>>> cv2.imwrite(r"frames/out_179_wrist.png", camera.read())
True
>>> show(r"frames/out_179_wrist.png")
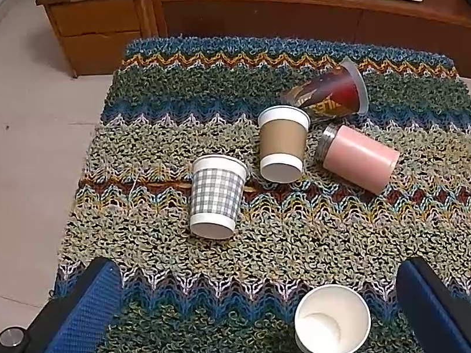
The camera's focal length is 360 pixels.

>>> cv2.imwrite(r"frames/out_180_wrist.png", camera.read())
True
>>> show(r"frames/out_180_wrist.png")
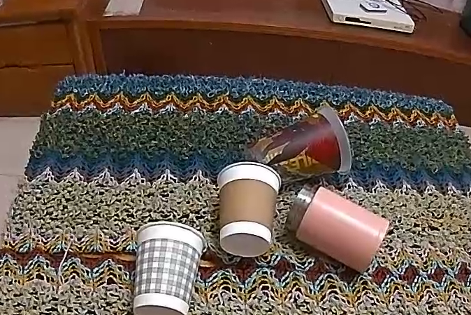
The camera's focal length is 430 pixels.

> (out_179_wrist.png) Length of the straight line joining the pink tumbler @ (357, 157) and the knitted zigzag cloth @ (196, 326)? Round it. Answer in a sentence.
The actual distance between the pink tumbler @ (357, 157) and the knitted zigzag cloth @ (196, 326) is close to 11 in.
